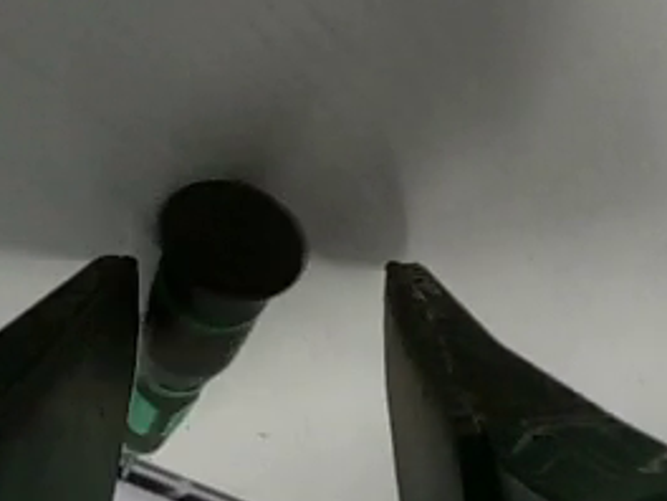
Find the distance between point (584, 299) and the camera. Roughly is fine. Say it as you would aloud.
one hundred sixty-six millimetres
What distance separates point (491, 29) from the camera? Roughly is fine. Say it as you would aloud.
one hundred eight millimetres
Of point (420, 239) and point (539, 130), is the latter farther from the camera? Yes or no?
no
Compute the depth of point (264, 89) in camera coordinates. Roughly is fine. Say it as you would aloud.
one hundred sixteen millimetres
Depth to point (84, 388), please. Roughly is fine. Say it as you would aloud.
one hundred twenty millimetres
Tell me the distance from the viewpoint to point (296, 49). Roughly is fine. Say it as you would aloud.
one hundred ten millimetres
